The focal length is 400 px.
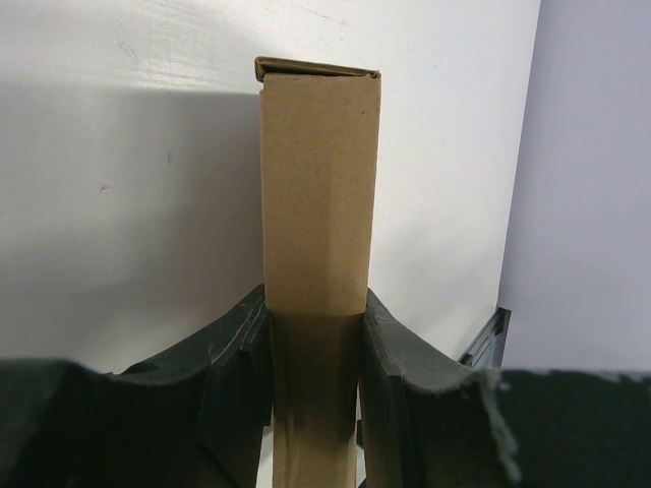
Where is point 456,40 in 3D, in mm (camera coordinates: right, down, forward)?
(119, -195, 371)

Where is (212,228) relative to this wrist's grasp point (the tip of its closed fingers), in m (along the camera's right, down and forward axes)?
(-0.049, -0.025, 0.033)

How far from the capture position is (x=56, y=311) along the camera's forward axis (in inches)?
5.31

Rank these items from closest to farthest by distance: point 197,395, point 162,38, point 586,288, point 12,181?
1. point 197,395
2. point 12,181
3. point 162,38
4. point 586,288

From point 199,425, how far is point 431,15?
0.35 meters

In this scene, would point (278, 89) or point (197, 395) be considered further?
point (278, 89)

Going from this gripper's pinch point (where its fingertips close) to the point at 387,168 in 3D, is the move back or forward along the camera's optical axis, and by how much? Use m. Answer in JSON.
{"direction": "forward", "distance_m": 0.157}

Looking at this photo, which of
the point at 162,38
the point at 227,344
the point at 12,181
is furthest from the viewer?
the point at 162,38

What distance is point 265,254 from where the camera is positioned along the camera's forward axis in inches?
4.26

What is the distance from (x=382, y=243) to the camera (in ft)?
1.06

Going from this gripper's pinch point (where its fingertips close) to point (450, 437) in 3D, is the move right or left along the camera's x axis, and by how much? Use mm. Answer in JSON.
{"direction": "right", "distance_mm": 18}

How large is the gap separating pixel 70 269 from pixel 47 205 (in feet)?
0.08

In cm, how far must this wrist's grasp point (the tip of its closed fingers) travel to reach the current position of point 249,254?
6.7

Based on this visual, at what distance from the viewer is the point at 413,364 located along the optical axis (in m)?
0.08

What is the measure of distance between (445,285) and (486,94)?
23.4 cm

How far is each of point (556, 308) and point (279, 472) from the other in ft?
2.44

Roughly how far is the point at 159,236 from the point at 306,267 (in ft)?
0.27

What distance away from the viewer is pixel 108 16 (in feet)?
0.43

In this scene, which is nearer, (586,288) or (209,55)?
(209,55)

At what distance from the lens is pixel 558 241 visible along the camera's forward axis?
2.323ft

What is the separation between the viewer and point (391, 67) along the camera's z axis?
284 mm

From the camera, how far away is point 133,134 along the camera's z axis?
0.15 metres

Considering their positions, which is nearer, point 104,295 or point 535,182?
point 104,295

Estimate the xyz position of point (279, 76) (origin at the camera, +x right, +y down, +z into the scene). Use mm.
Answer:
(-12, -41, 95)

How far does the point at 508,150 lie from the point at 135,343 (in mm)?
608

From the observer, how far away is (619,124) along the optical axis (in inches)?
24.48

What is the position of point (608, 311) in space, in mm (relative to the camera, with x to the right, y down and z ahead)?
(484, 111, 683)
